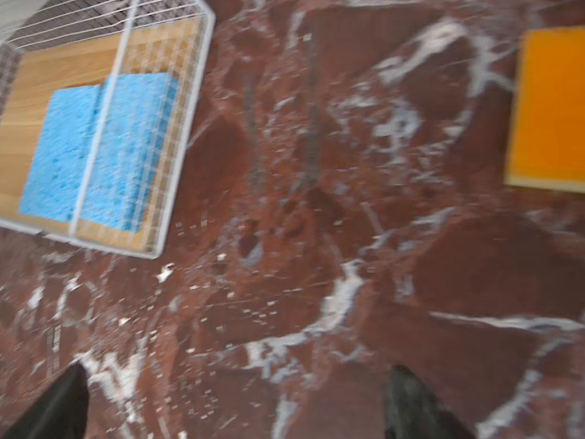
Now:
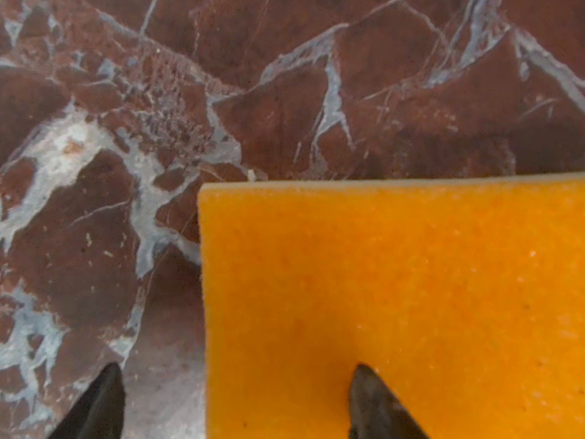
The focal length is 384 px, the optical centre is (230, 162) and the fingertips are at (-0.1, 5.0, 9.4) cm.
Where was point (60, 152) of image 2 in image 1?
[435, 37]
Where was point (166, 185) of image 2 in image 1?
[497, 51]
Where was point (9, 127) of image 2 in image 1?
[410, 28]
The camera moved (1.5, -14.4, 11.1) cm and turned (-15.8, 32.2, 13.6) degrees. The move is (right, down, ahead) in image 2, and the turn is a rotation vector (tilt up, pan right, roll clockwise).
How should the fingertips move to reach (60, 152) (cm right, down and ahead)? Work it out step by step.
In image 1: (435, 37)
Lens distortion: small
Without the rotation = (435, 37) rotated by (15.8, -32.2, -13.6) degrees = (166, -97)
Parallax in y = -97 - 152 = -249 px
Pixels from centre = -97 - 162 = -259 px
Depth = (focal length · move down - pixels from centre · move ahead) / parallax = (384 · (-14.4) - (-259) · 11.1) / (-249) = (-5529.6 - (-2874.9)) / (-249) = -2654.7 / (-249) = 10.7 cm
Right of the camera = (x - centre x) · depth / focal length = (60 - 230) · 10.7 / 384 = -4.7 cm
Down from the camera = (y - centre y) · depth / focal length = (152 - 162) · 10.7 / 384 = -0.3 cm
From the fingertips = (right, down, depth) - fingertips = (-4.7, -0.3, 10.7) - (-0.1, 5.0, 9.4) = (-4.6, -5.3, 1.3) cm
Between the fingers? no
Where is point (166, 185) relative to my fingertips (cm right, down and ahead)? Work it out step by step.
In image 1: (497, 51)
Lens distortion: small
Without the rotation = (497, 51) rotated by (15.8, -32.2, -13.6) degrees = (221, -80)
Parallax in y = -80 - 185 = -265 px
Pixels from centre = -80 - 162 = -242 px
Depth = (focal length · move down - pixels from centre · move ahead) / parallax = (384 · (-14.4) - (-242) · 11.1) / (-265) = (-5529.6 - (-2686.2)) / (-265) = -2843.4 / (-265) = 10.7 cm
Right of the camera = (x - centre x) · depth / focal length = (166 - 230) · 10.7 / 384 = -1.8 cm
Down from the camera = (y - centre y) · depth / focal length = (185 - 162) · 10.7 / 384 = 0.6 cm
From the fingertips = (right, down, depth) - fingertips = (-1.8, 0.6, 10.7) - (-0.1, 5.0, 9.4) = (-1.7, -4.4, 1.3) cm
Between the fingers? no
